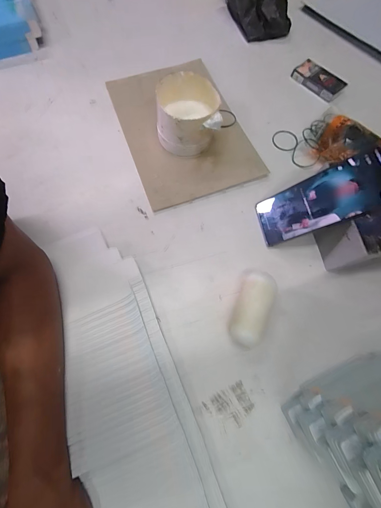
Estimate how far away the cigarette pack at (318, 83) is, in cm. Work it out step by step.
Opposite edges: (296, 66), (339, 94)
Physical size: about 10.2 cm
Size in the image = sqrt((339 - 296)^2 + (94 - 66)^2) = 51 px
Focal length: about 250 px
Depth = focal length * physical size / size in the image = 250 * 10.2 / 51 = 50.0 cm
